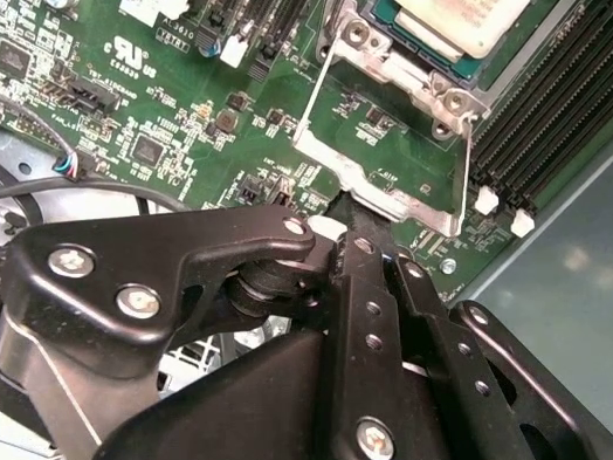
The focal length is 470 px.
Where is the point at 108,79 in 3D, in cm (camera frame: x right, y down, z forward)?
(-7.8, -5.9, 18.7)

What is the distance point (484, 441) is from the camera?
7.0 cm

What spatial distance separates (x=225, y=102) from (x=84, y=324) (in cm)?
14.0

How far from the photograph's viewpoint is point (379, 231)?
0.474 ft

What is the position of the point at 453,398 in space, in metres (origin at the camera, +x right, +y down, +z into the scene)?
(0.026, 0.030, 0.079)

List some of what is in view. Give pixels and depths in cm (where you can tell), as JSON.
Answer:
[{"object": "green motherboard", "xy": [188, 103], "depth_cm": 19.0}, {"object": "cpu cover", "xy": [399, 197]}]

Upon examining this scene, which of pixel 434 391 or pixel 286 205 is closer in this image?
pixel 434 391

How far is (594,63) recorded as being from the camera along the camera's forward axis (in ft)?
0.563

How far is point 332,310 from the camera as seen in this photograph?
3.62 inches

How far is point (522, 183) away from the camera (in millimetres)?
200

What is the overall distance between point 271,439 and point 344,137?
0.149m

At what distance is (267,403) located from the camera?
0.067 metres

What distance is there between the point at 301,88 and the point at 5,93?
11.9cm

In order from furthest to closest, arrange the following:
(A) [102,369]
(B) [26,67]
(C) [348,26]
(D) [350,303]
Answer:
1. (B) [26,67]
2. (C) [348,26]
3. (D) [350,303]
4. (A) [102,369]

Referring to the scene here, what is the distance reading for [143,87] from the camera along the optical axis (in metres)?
0.187

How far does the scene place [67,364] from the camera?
0.066 metres

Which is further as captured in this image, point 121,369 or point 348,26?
point 348,26
